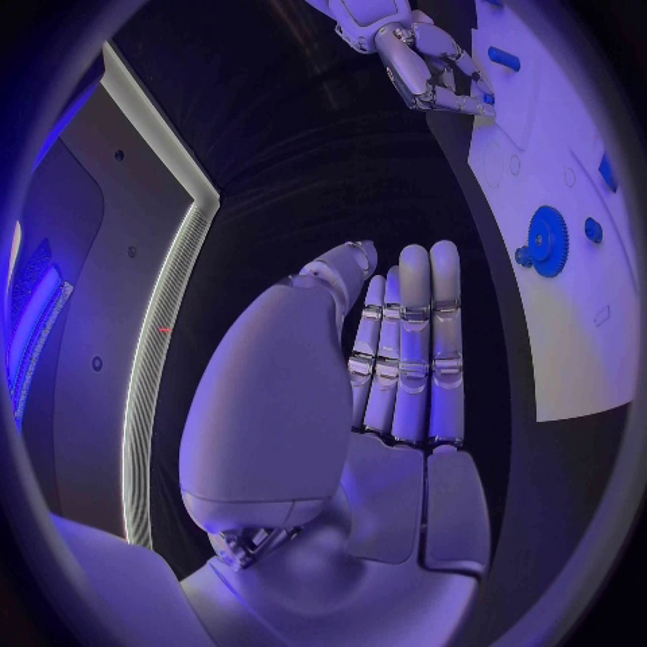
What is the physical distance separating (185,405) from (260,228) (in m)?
0.919

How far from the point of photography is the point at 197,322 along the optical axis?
37.33 inches

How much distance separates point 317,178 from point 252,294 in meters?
0.645

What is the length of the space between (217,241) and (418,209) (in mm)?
1274

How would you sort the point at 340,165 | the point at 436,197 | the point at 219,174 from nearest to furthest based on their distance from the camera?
the point at 436,197 < the point at 340,165 < the point at 219,174

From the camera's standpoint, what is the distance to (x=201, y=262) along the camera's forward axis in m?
1.136

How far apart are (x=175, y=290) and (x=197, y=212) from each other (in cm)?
57.5

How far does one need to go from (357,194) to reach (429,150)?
1.548 ft

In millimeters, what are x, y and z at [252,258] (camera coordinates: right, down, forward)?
(-405, -297, 941)

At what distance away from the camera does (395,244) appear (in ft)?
2.200

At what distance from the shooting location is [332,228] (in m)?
0.804

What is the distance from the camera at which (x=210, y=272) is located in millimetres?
1048

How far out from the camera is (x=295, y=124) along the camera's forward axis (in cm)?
90.7

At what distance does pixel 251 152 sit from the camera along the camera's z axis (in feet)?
3.551

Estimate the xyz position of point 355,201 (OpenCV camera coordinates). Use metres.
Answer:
(0.141, -0.476, 0.796)

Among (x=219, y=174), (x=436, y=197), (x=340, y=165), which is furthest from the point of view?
(x=219, y=174)

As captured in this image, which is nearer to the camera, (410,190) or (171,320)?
(410,190)

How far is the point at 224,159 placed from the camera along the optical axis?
1.132 meters

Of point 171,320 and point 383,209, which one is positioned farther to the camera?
point 171,320

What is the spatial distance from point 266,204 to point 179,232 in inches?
29.03

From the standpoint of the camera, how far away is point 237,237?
1051mm

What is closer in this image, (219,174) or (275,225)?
(275,225)

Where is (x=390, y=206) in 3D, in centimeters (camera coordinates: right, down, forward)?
(28.8, -42.2, 72.2)
